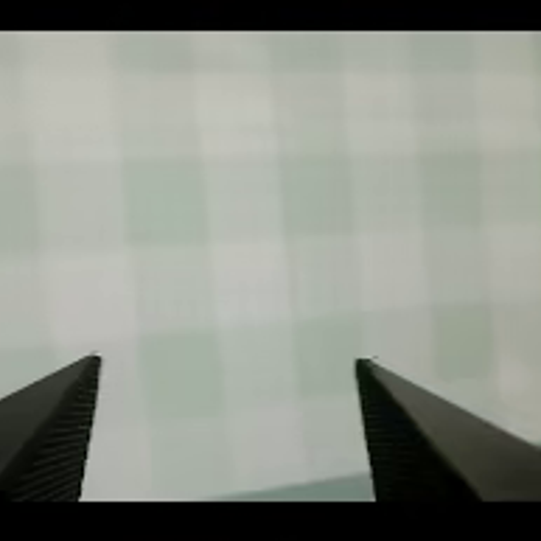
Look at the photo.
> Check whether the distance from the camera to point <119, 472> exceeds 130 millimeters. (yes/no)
yes
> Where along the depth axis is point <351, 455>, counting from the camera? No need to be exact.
approximately 344 millimeters
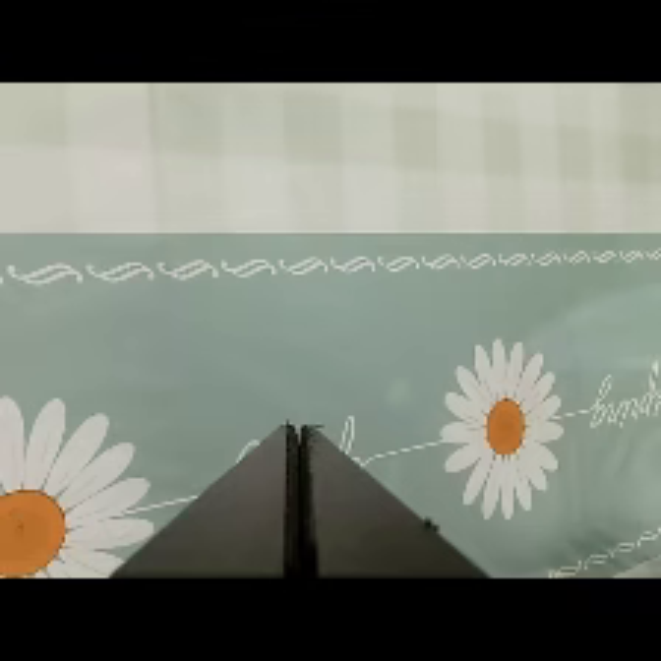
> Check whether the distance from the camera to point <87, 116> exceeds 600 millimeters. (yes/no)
no
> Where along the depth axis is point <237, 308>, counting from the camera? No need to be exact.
approximately 369 millimeters
